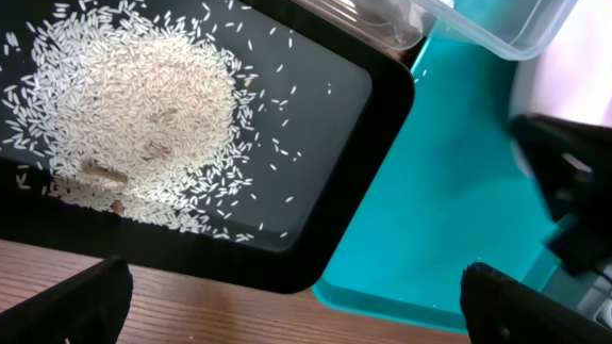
fingertip approach distance the black tray located at (370, 99) = 7.4 inches
fingers to the plate located at (595, 56) forward along the gripper's axis = 9.9 inches
Image vertical correction to aim the jaws at the plate located at (595, 56) = up
gripper-frame offset to the rice located at (138, 99) = left by 4.0 inches, up by 0.2 inches and forward by 5.6 inches
the black tray located at (370, 99) lateral side vs the fingertips = right
